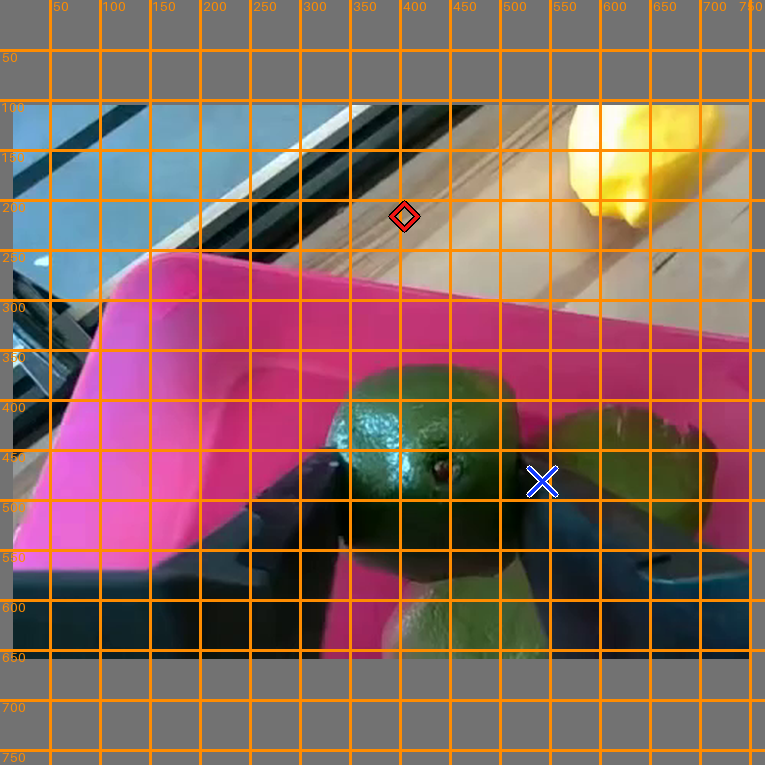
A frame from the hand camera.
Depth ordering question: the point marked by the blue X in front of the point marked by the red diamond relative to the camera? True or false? true
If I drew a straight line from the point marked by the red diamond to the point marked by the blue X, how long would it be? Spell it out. sixteen centimetres
